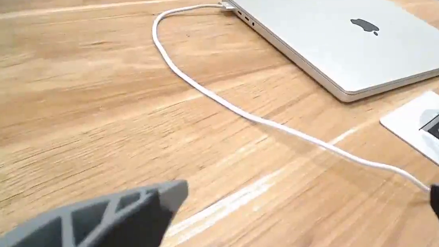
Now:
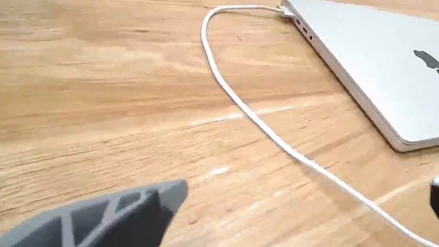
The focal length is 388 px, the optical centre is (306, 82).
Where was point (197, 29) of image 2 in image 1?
[148, 34]
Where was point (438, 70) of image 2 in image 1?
[374, 32]
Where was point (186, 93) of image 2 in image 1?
[148, 85]
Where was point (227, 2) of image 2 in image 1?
[171, 7]
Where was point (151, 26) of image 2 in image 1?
[106, 37]
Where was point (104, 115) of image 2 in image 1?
[80, 113]
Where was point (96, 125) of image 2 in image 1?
[74, 122]
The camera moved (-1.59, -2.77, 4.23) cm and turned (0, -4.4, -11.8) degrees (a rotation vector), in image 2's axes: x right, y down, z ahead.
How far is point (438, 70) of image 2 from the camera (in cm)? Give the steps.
Match in image 1: (374, 32)
Lens distortion: small
Corrected for the turn = (374, 32) rotated by (0, 4.4, 11.8) degrees = (414, 49)
Parallax in x = 414 - 438 = -24 px
Pixels from centre = 414 - 306 = 108 px
Depth = (focal length * move right - pixels from centre * move ahead) / parallax = (388 * (-1.59) - 108 * 4.23) / (-24) = (-616.92 - 456.84) / (-24) = -1073.76 / (-24) = 44.7 cm
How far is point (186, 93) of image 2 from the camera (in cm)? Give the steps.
Match in image 1: (148, 85)
Lens distortion: small
Corrected for the turn = (148, 85) rotated by (0, 4.4, 11.8) degrees = (184, 56)
Parallax in y = 56 - 93 = -37 px
Pixels from centre = 56 - 82 = -26 px
Depth = (focal length * move down - pixels from centre * move ahead) / parallax = (388 * (-2.77) - (-26) * 4.23) / (-37) = (-1074.76 - (-109.98)) / (-37) = -964.78 / (-37) = 26.1 cm
